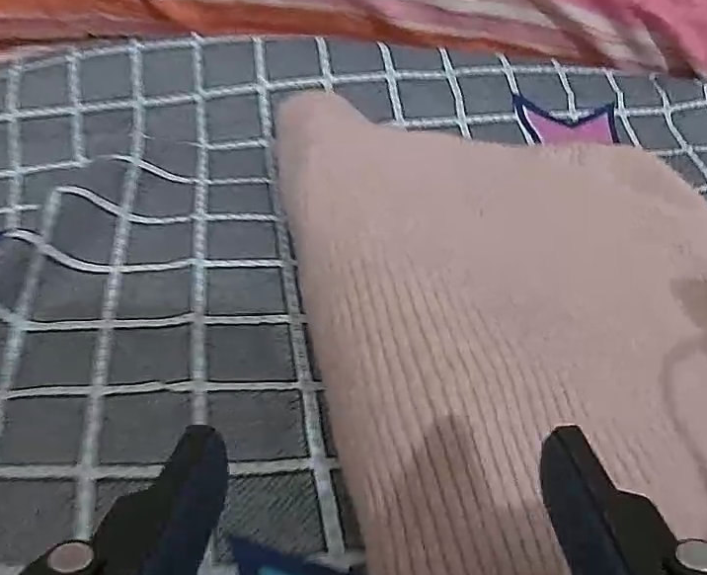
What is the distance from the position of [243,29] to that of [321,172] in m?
0.201

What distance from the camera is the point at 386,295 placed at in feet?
0.693

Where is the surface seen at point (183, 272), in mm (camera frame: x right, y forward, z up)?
(-81, 280, 7)

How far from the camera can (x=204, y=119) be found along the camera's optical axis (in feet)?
1.223

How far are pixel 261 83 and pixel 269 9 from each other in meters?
0.073

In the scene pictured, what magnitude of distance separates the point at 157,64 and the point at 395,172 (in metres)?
0.197

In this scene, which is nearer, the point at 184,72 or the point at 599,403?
the point at 599,403

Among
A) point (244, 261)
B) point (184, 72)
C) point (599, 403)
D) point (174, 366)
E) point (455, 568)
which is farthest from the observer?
point (184, 72)

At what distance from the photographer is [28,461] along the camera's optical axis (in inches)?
7.64

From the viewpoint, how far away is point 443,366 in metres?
0.185

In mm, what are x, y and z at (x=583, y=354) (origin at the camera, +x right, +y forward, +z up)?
(76, 191, -22)

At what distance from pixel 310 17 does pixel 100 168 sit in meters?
0.194

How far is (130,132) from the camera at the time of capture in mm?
359

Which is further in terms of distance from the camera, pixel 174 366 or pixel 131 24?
pixel 131 24

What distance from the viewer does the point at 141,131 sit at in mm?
360

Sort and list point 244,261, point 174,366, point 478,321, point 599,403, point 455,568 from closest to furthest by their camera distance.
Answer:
point 455,568, point 599,403, point 478,321, point 174,366, point 244,261

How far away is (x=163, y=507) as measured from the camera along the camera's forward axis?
87 mm

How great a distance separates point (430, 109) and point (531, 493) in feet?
0.940

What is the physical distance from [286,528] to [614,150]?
257 mm

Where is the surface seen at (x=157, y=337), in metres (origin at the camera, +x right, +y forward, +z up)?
(-0.083, 0.248, -0.021)

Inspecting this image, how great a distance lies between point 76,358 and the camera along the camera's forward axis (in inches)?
9.21

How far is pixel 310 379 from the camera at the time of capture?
23.7 centimetres

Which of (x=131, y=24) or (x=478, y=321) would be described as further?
(x=131, y=24)
